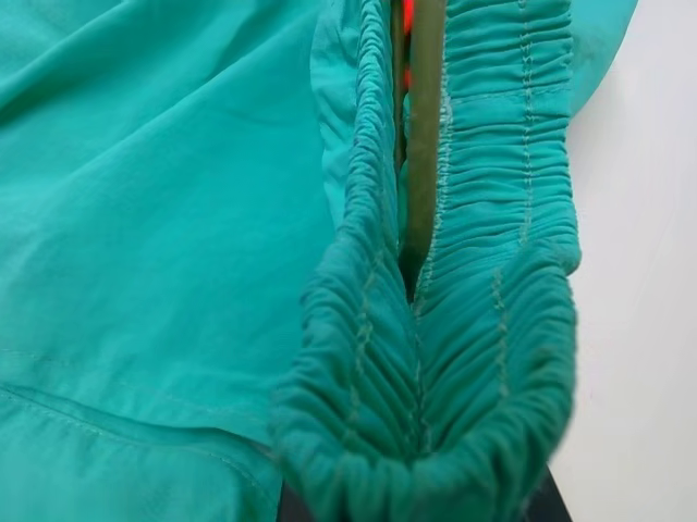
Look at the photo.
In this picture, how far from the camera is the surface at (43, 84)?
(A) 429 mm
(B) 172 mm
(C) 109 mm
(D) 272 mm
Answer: B
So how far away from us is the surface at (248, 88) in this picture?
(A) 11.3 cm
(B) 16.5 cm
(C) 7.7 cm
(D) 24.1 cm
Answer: B
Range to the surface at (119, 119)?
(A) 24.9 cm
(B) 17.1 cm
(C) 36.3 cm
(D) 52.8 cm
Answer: B
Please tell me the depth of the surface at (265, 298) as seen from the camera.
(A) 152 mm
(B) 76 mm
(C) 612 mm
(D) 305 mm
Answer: A
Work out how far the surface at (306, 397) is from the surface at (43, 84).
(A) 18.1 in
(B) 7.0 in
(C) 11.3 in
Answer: B
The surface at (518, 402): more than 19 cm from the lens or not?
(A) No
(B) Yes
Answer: A
